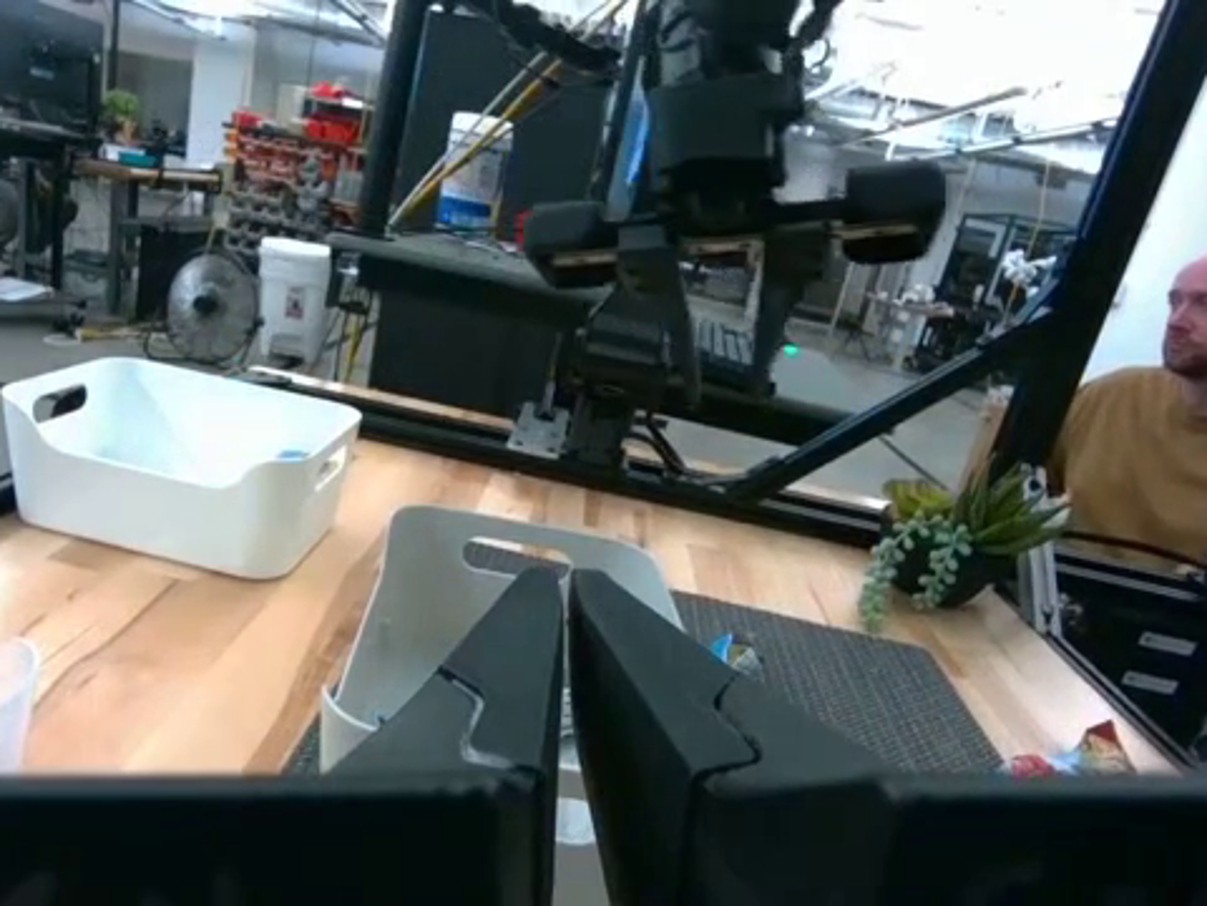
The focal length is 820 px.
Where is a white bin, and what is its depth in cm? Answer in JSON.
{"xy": [222, 431], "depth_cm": 77.3}
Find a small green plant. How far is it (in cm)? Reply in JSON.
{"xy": [989, 519], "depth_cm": 77.2}
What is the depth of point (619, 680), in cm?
7.6
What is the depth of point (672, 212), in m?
0.36
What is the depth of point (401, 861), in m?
0.04
